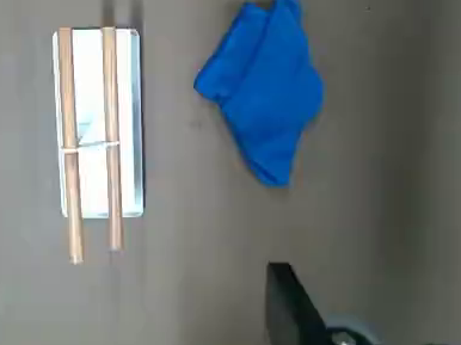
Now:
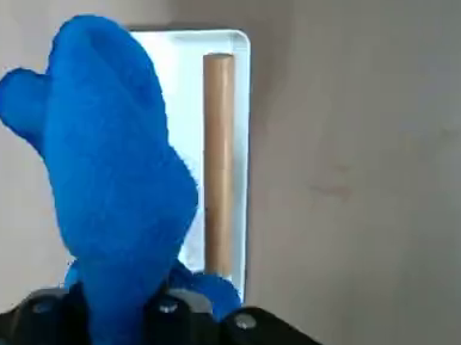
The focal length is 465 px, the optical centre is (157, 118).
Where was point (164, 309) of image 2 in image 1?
on the gripper
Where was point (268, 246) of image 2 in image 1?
[157, 159]
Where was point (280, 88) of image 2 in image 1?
[159, 62]
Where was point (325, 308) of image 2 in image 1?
[195, 202]
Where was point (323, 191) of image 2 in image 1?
[187, 124]
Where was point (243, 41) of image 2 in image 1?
[136, 35]
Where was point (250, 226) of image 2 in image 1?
[146, 146]
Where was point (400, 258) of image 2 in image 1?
[236, 167]
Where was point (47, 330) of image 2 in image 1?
on the gripper
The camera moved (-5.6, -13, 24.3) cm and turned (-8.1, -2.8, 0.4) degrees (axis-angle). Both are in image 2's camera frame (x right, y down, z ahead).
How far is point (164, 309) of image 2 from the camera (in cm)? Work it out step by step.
Match in image 1: it moves with the camera, so can't triangulate
Depth ≈ 10.8 cm
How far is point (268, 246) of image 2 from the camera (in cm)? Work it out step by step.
Match in image 1: (157, 159)
Lens distortion: small
Without the rotation = (157, 159) rotated by (8.1, 2.8, -0.4) degrees = (180, 93)
Shift in y = 93 - 246 = -153 px
Pixels from centre = 93 - 118 = -25 px
Depth = (focal length · move down - pixels from centre · move ahead) / shift = (465 · (-13) - (-25) · 24.3) / (-153) = (-6045 - (-607.5)) / (-153) = -5437.5 / (-153) = 35.5 cm
